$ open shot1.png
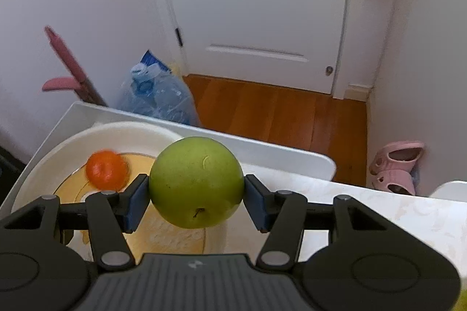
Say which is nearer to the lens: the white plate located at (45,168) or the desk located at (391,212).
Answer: the desk
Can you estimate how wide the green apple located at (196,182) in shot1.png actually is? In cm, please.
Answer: 4.5 cm
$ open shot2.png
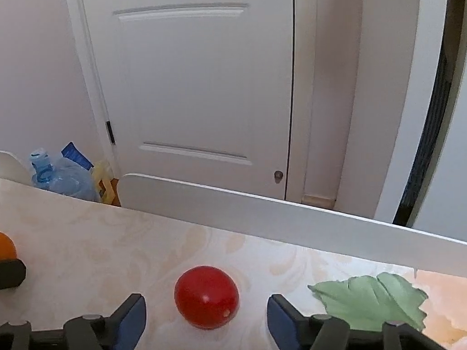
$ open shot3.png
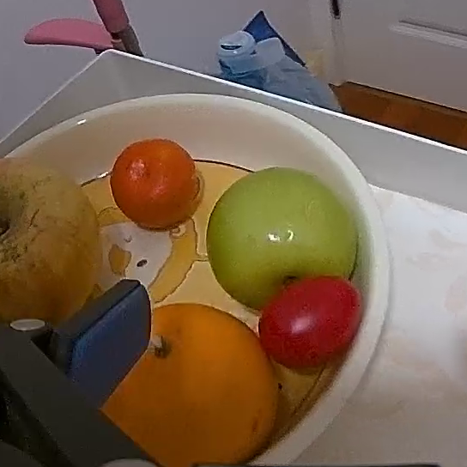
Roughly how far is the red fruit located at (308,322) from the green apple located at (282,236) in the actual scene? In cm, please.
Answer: 3.2 cm
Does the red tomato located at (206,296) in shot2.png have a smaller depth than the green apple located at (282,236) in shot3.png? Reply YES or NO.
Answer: YES
